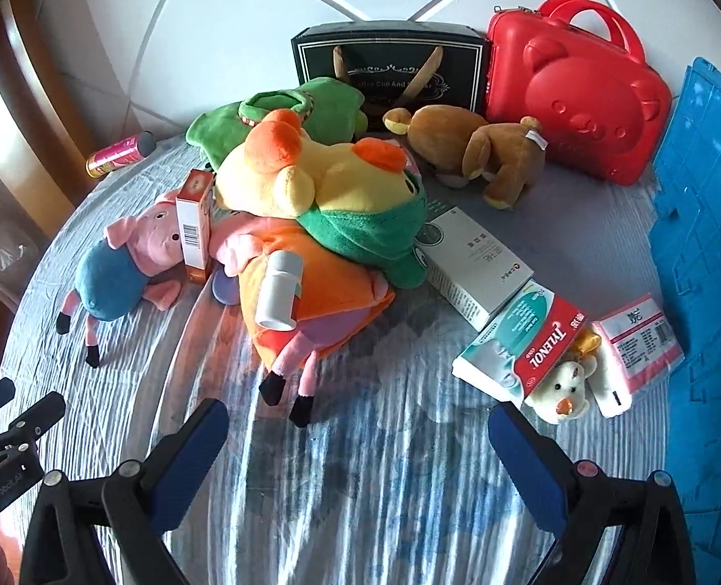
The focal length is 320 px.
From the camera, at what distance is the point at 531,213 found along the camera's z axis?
0.354 meters

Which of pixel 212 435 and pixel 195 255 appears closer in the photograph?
pixel 212 435

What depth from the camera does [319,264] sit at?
0.768 feet

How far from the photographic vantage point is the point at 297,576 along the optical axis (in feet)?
0.565

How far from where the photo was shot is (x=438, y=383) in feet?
0.839

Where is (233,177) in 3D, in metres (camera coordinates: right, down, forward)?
(-0.098, -0.091, 0.220)

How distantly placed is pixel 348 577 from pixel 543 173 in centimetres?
55.0

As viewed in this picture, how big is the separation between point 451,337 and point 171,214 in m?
0.318

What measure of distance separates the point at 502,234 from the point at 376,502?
0.307 meters

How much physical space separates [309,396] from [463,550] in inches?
7.25

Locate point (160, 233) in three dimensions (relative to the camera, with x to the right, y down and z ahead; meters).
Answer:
(-0.210, -0.066, 0.280)

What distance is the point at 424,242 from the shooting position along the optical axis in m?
0.293

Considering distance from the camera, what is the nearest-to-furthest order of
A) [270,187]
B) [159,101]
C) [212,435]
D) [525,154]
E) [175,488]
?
[175,488] → [212,435] → [270,187] → [525,154] → [159,101]

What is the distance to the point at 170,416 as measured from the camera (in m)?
0.248

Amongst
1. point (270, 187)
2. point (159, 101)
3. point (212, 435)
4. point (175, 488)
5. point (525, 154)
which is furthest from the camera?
point (159, 101)

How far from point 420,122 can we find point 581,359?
0.300 m

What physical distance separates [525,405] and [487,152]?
9.75 inches

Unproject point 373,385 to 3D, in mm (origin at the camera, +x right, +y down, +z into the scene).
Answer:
(11, 79, 259)

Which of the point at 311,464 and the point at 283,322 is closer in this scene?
the point at 283,322

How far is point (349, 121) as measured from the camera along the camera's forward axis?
0.339 m

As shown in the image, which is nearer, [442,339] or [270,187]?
[270,187]

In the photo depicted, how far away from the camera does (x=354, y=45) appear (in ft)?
1.106

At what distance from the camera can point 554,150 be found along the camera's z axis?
37.6cm
